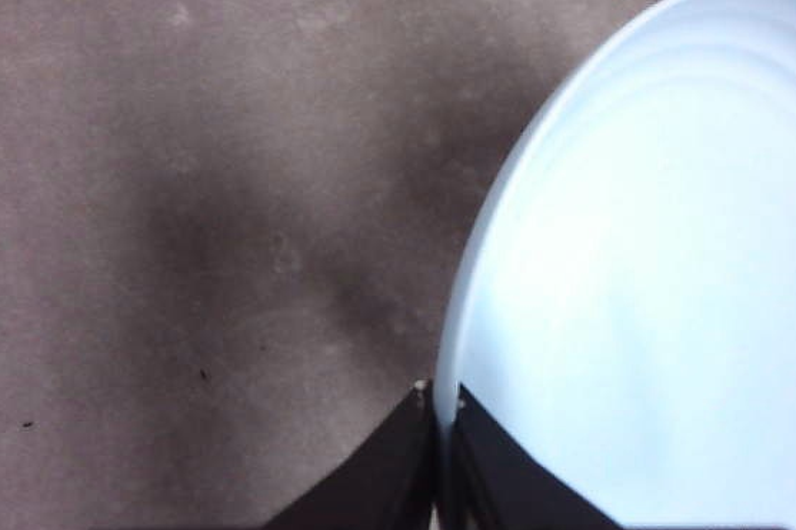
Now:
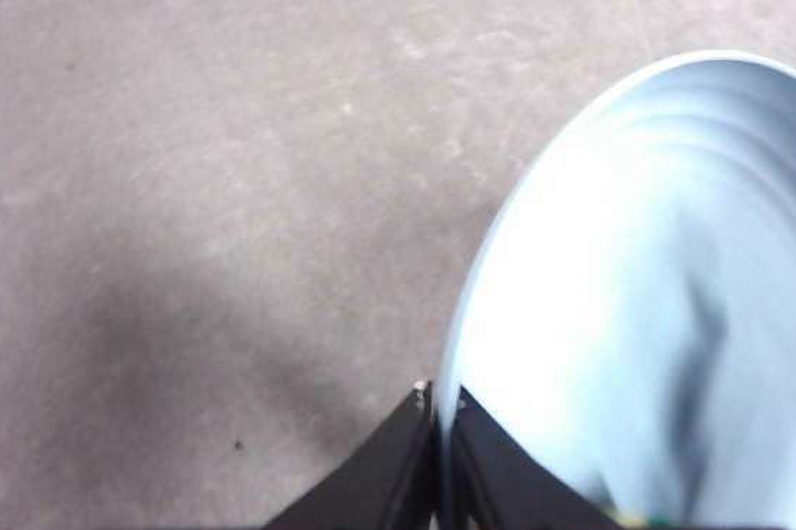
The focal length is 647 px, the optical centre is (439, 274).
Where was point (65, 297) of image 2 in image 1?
[348, 119]
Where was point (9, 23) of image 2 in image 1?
out of view
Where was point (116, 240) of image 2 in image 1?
[387, 76]
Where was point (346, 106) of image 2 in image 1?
out of view
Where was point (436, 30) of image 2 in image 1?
out of view
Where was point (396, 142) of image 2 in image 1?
[632, 18]
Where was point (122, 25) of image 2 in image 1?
out of view
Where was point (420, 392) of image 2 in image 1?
on the gripper
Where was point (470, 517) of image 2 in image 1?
on the gripper
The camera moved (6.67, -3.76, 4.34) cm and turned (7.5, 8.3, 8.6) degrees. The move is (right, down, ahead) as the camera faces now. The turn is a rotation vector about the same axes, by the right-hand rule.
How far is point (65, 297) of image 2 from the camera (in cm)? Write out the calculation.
Match in image 1: (348, 119)
Lens distortion: small
Without the rotation = (348, 119) rotated by (-7.5, -8.3, -8.6) degrees = (237, 225)
Disparity in x = 237 − 65 = 172 px
Pixels from centre = 237 − 439 = -202 px
Depth = (focal length × move right − pixels from centre × move ahead) / disparity = (647 × 6.67 − (-202) × 4.34) / 172 = (4315.49 − (-876.68)) / 172 = 5192.17 / 172 = 30.2 cm
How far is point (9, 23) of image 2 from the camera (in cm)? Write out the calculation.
Match in image 1: out of view, so can't triangulate
Depth by eye ≈ 37.4 cm
